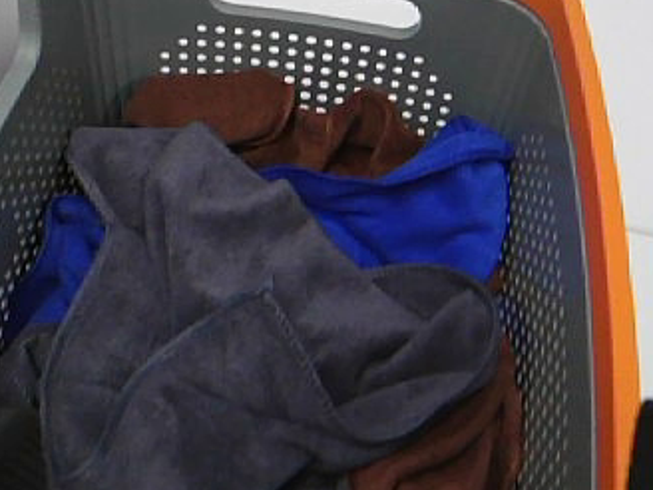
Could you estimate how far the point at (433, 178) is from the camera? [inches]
The camera is 20.7 in from the point at (433, 178).
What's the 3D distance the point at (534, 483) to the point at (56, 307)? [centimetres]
roughly 24.5 cm
